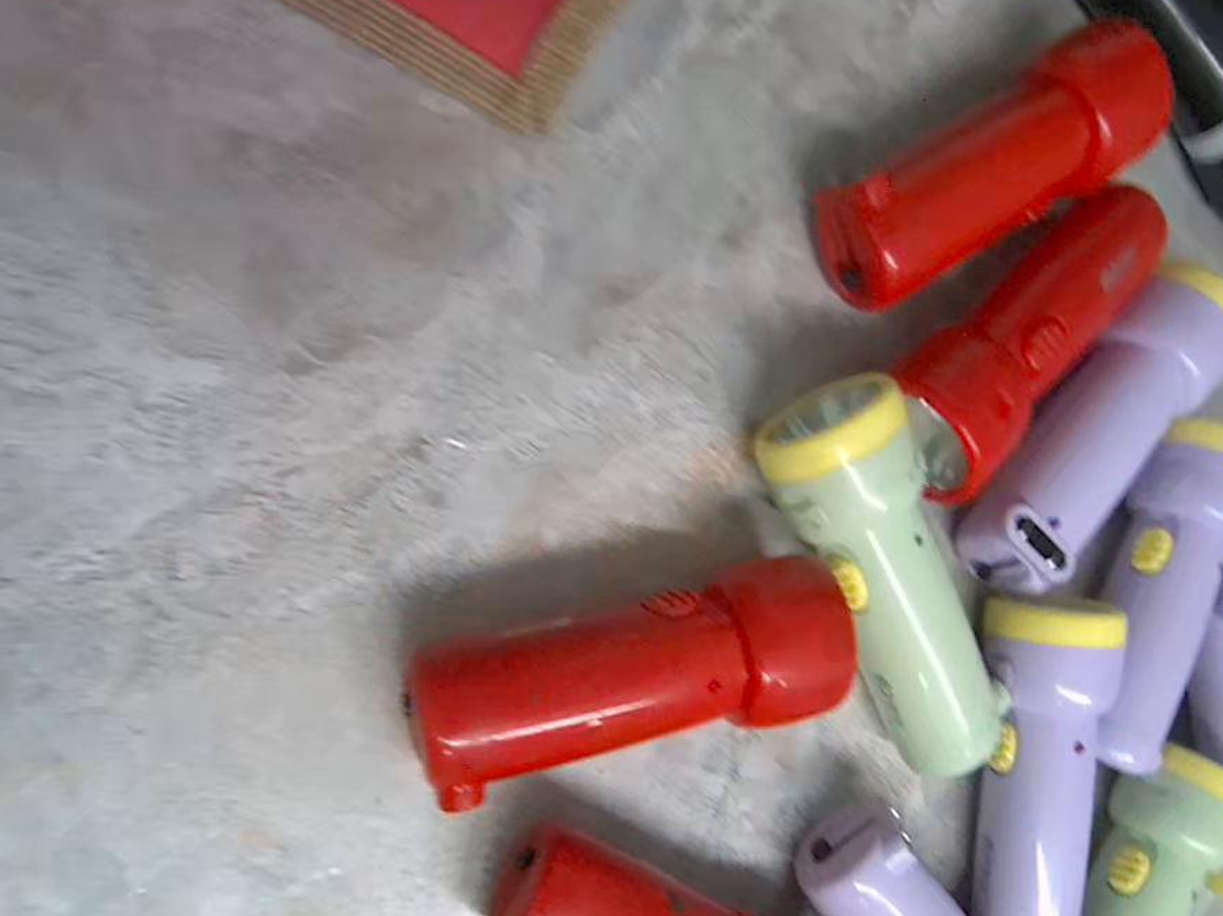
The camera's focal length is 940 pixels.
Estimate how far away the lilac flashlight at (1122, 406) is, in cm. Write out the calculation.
True size ≈ 12.6 cm
Edges: (987, 581), (1221, 279)
Apparent size = √((1221 - 987)² + (581 - 279)²) = 382 px
Depth = focal length × true size / apparent size = 940 × 12.6 / 382 = 31.0 cm
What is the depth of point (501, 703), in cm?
24.1
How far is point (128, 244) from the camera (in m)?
0.223
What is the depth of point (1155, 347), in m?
0.329
